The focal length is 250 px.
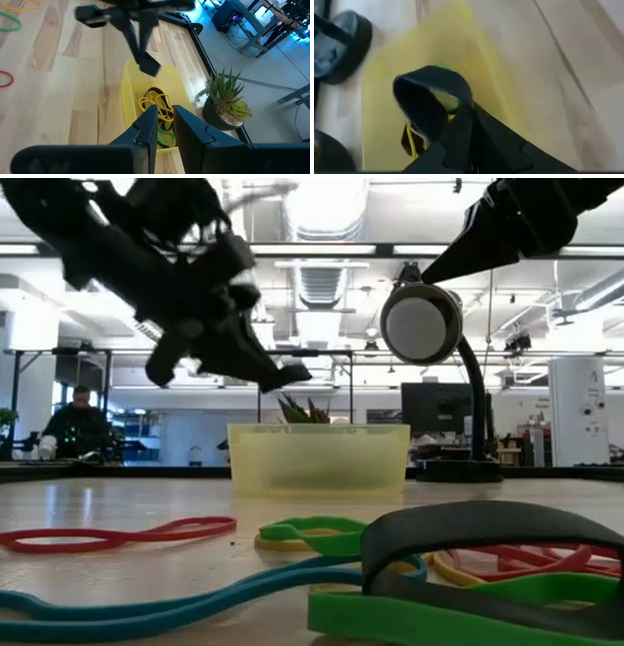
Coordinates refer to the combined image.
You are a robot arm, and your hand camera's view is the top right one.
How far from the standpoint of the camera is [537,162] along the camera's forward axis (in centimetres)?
6.3

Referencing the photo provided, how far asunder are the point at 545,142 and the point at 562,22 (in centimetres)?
10.8

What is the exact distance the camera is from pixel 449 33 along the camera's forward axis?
242 millimetres

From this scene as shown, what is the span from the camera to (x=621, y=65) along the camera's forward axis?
19.2 centimetres

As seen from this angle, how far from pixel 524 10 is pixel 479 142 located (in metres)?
0.197

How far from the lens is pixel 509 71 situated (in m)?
0.237

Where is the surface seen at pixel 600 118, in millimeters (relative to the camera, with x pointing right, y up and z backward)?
(94, -22, -187)

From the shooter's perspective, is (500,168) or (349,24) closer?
(500,168)

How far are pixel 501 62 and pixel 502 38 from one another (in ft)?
0.088

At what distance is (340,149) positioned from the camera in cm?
27.1

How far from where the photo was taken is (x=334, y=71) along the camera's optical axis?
0.353m

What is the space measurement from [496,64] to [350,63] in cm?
23.1

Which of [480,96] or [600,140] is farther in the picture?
[480,96]

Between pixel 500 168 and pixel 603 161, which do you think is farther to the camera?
pixel 603 161

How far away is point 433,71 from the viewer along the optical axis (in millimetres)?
124

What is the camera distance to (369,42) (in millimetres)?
369

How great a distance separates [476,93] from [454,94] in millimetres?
134

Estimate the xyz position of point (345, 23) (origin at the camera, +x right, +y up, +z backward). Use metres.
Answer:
(-0.199, 0.102, -0.381)

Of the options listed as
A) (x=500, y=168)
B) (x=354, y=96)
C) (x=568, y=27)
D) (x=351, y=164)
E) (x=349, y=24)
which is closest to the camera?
(x=500, y=168)

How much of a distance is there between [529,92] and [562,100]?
0.093ft

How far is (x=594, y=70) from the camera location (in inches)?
7.89

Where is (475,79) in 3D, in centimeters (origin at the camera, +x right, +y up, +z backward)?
(0.6, 0.8, -25.0)

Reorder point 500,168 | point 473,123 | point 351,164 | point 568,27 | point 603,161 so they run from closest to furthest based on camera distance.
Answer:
point 500,168
point 473,123
point 603,161
point 568,27
point 351,164
